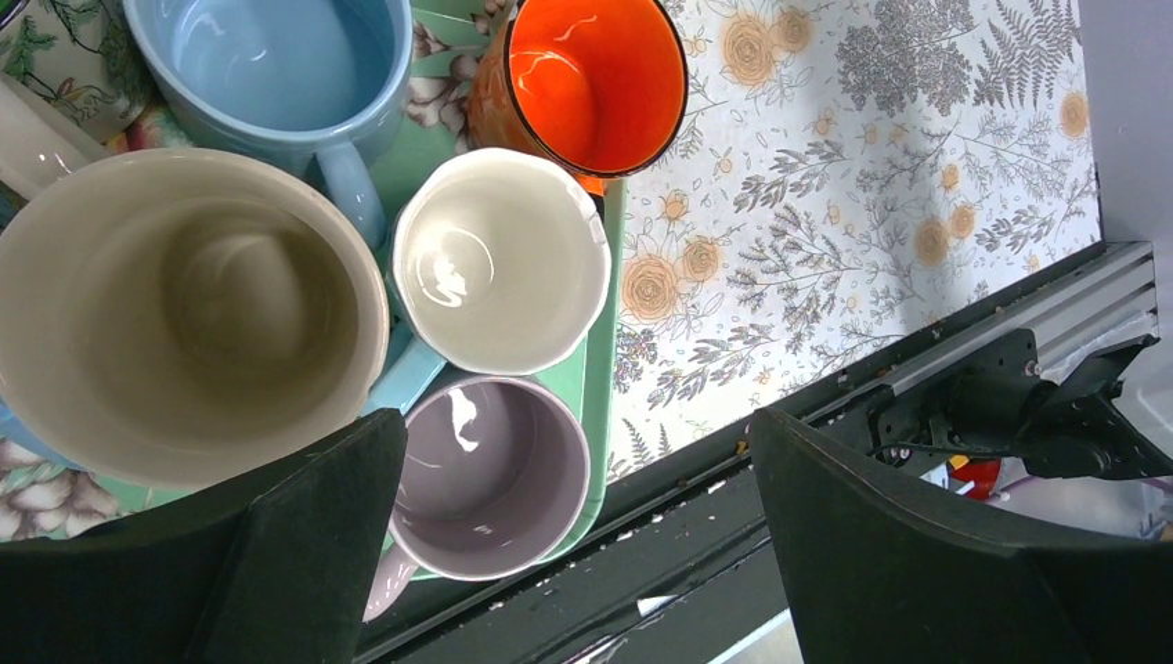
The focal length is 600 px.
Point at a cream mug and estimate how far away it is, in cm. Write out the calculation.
Position in the image: (119, 390)
Edges: (107, 473), (214, 151)
Apparent size = sqrt((214 - 107)^2 + (473 - 151)^2) = 339 px
Real size ≈ 8.8 cm
Depth = focal length * real size / apparent size = 600 * 8.8 / 339 = 15.6 cm
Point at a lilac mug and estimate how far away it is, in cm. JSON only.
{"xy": [494, 480], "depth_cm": 32.7}
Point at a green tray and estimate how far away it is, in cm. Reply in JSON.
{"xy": [54, 498], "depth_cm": 25.9}
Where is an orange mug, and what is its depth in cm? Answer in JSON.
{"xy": [580, 83], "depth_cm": 33.2}
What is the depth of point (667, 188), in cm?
37.3
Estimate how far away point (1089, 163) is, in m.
0.549
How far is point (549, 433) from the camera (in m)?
0.296
